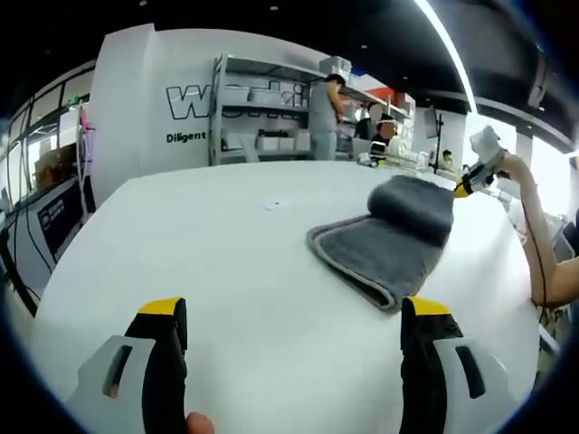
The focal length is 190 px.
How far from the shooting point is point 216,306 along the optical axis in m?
0.16

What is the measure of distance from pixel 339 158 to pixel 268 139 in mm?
1077

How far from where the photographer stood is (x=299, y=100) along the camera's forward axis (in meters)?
2.68

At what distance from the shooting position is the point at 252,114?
238.4 centimetres

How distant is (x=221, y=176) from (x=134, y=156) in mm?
2048

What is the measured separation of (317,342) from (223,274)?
12.8 cm

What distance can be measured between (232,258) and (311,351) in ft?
0.50

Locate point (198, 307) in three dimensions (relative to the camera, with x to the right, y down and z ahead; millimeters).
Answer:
(-90, 86, 153)

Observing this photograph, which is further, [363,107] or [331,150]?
[363,107]

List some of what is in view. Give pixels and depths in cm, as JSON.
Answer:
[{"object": "table we saw metal shelving", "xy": [262, 114], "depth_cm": 246.1}, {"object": "wall", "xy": [194, 100], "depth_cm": 188.0}, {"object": "grey towel", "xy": [390, 237], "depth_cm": 28.8}, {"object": "white table", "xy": [208, 262], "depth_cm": 21.7}]

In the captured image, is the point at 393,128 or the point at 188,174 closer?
the point at 188,174

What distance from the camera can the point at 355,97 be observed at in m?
3.00

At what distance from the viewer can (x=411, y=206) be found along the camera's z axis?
30.7 centimetres

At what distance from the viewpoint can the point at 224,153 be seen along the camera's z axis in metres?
1.88

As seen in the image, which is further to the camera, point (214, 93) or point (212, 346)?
point (214, 93)

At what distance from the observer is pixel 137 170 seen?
1.76 m

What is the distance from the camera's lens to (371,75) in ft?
10.51

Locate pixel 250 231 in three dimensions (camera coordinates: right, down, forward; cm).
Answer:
(-6.7, 2.2, 29.8)
